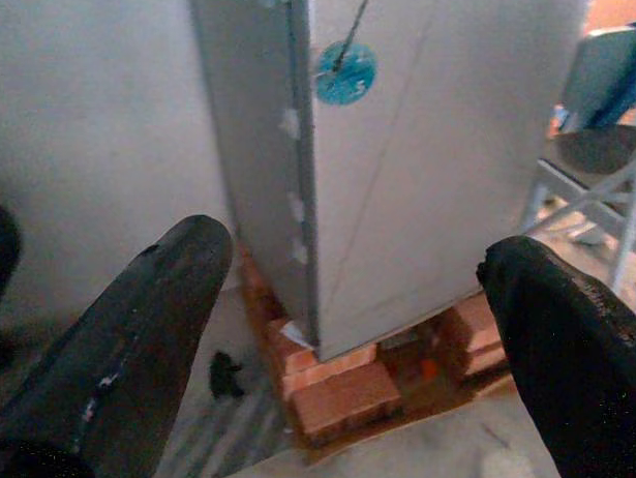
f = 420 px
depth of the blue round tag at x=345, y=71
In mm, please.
The blue round tag at x=345, y=71 sits about 449 mm away.
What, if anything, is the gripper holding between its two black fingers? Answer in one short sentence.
The gripper is not holding anything.
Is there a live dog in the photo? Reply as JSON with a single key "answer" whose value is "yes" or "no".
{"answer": "no"}
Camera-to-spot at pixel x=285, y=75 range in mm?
Close to 468 mm.
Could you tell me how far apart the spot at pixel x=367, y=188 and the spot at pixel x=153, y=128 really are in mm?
571 mm
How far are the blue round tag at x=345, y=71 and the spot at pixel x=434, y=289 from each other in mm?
About 475 mm apart.
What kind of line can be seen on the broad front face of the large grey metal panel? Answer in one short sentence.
A faint, thin diagonal line runs down the panel's face.
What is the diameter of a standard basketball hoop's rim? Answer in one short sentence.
A standard basketball rim is 18 inches (about 46 cm) in diameter.
